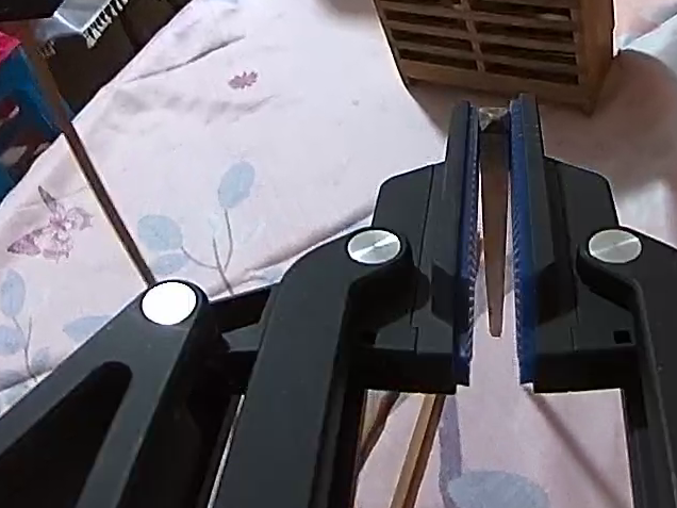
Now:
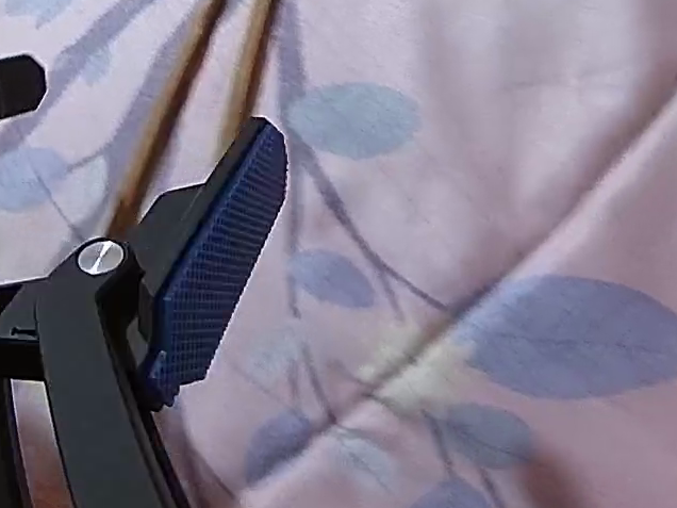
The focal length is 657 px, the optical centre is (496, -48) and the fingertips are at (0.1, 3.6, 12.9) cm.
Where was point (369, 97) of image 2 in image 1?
[511, 482]
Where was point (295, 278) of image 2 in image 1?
out of view
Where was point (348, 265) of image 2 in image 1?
out of view
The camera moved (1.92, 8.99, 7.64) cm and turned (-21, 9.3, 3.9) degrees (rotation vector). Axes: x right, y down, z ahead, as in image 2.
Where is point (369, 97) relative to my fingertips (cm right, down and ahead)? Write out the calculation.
Same point in image 1: (511, 482)
Lens distortion: too large to triangulate
Estimated depth ≈ 20.3 cm
Right of the camera = (x − centre x) × depth / focal length = (369 − 496) × 20.3 / 657 = -3.9 cm
Down from the camera = (y − centre y) × depth / focal length = (97 − (-48)) × 20.3 / 657 = 4.5 cm
Offset = (right, down, depth) − fingertips = (-3.9, 4.5, 20.3) − (0.1, 3.6, 12.9) = (-4.0, 0.9, 7.4) cm
Between the fingers? no
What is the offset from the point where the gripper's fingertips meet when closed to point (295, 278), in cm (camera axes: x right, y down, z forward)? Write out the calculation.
Same point in image 1: out of view, so can't triangulate
Estimated depth ≈ 16.8 cm
Right of the camera ≈ -5.9 cm
Down from the camera ≈ 9.5 cm
Offset = (right, down, depth) − fingertips = (-5.9, 9.5, 16.8) − (0.1, 3.6, 12.9) = (-6.0, 5.9, 3.9) cm
Between the fingers? no
